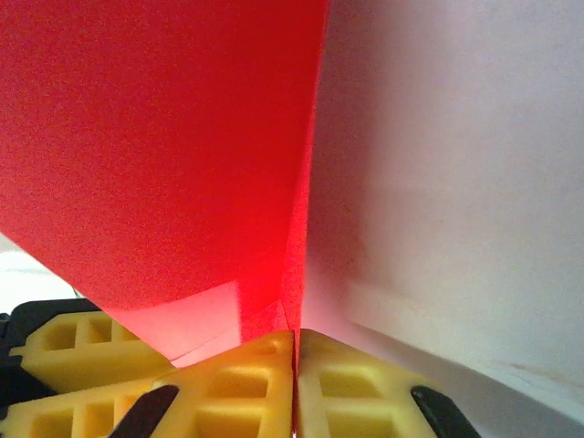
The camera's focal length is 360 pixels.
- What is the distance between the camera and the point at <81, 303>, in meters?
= 0.137
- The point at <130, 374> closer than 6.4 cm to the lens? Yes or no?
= No
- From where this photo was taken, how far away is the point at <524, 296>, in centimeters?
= 6.2
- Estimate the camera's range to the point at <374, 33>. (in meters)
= 0.064
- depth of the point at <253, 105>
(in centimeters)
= 7.7
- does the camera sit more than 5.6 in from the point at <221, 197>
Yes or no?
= No
